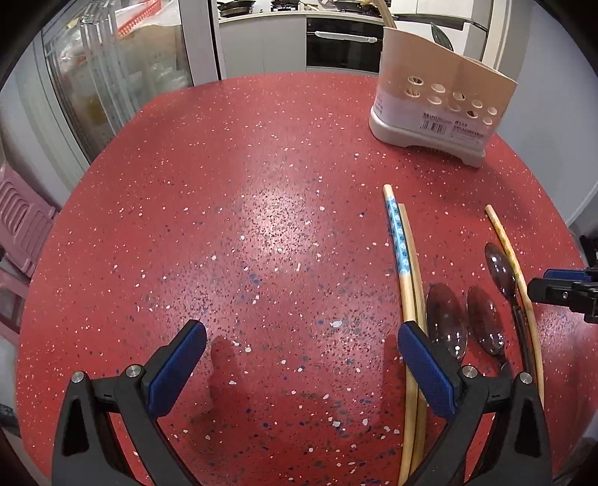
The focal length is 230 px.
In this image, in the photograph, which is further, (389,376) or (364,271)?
(364,271)

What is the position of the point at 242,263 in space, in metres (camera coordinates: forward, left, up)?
(0.141, 0.037, -0.005)

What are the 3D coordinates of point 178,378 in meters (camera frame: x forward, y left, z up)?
(0.076, 0.051, -0.051)

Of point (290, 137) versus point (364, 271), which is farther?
point (290, 137)

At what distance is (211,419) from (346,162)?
21.3 cm

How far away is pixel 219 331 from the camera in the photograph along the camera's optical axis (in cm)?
12.1

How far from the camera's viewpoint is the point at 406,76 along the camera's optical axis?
14.3 centimetres

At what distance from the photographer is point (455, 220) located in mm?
156

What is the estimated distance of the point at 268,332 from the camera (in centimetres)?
12.1

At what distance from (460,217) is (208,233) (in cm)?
19.9

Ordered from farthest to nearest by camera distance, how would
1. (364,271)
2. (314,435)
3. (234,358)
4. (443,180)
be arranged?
(443,180)
(364,271)
(234,358)
(314,435)

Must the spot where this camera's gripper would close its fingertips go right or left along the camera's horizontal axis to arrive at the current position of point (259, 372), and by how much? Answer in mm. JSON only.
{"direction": "left", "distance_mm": 22}

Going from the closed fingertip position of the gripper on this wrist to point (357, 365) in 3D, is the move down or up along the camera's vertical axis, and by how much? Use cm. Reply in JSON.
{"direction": "down", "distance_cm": 2.4}

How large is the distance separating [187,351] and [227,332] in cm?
3.3

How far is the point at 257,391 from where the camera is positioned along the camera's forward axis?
0.105 m

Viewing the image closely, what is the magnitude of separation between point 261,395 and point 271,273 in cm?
7.1

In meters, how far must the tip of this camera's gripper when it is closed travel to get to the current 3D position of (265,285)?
0.028

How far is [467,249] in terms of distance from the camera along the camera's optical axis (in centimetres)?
14.3

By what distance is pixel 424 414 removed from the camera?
0.090m

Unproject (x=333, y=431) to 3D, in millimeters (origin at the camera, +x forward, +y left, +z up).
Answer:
(94, -17, -91)

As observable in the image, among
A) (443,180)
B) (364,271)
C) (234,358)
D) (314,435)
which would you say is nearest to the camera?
(314,435)

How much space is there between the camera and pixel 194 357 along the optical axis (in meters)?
0.095

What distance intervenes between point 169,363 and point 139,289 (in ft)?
0.292

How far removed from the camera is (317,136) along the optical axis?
20.7 cm

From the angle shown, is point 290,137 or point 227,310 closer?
point 227,310

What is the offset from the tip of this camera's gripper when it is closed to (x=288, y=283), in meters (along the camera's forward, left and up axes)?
(0.005, 0.007, 0.019)
